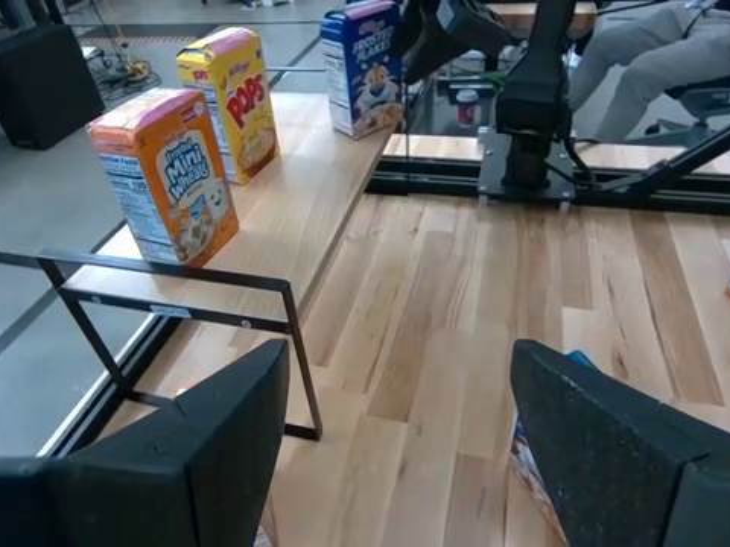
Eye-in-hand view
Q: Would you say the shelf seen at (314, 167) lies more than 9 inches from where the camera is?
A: Yep
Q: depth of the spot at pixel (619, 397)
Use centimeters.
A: 7.6
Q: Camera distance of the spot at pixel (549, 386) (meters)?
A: 0.088
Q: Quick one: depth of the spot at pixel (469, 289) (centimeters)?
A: 56.3
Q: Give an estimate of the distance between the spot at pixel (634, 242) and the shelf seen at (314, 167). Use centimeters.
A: 40.3
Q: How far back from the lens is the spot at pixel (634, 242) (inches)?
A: 23.8
